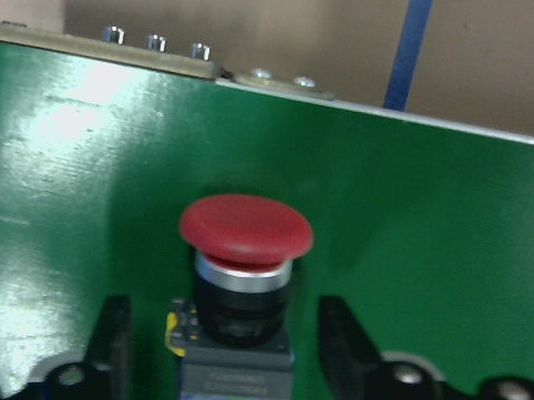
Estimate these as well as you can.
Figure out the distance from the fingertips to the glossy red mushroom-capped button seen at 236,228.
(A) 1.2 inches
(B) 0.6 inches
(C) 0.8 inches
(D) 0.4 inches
A
